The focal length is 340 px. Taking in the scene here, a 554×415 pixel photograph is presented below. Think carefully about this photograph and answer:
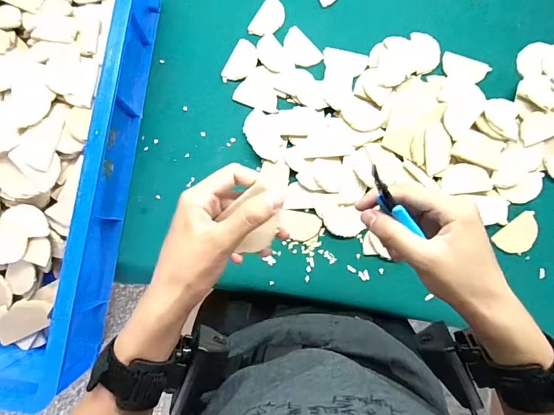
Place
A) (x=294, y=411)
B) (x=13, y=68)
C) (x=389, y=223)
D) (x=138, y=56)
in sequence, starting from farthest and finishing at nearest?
(x=138, y=56) → (x=13, y=68) → (x=389, y=223) → (x=294, y=411)

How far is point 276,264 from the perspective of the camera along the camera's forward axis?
0.501m

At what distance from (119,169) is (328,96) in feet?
1.083

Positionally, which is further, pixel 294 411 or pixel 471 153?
pixel 471 153

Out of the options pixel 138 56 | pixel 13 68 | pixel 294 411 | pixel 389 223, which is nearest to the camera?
pixel 294 411

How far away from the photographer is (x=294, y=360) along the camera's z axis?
295 mm

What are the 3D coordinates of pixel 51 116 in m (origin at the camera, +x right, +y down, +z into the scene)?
(-0.289, -0.117, 0.417)

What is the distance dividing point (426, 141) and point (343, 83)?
5.89 inches

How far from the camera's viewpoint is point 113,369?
23.5 cm

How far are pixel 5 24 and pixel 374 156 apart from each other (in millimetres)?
566

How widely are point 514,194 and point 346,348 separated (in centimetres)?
35.6

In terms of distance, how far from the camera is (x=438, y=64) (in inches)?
21.01

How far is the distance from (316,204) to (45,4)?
496 mm

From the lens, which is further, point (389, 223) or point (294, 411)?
point (389, 223)

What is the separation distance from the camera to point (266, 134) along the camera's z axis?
1.675 feet

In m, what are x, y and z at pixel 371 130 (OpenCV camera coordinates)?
(0.138, -0.115, 0.500)

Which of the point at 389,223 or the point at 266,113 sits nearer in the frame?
the point at 389,223

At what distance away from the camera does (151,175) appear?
512 mm

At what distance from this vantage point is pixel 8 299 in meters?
0.463

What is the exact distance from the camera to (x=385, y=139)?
1.642 feet

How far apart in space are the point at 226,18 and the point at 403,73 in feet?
0.965

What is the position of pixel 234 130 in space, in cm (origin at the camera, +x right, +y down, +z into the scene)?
(-6.6, -12.1, 51.9)

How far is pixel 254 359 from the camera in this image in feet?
1.113
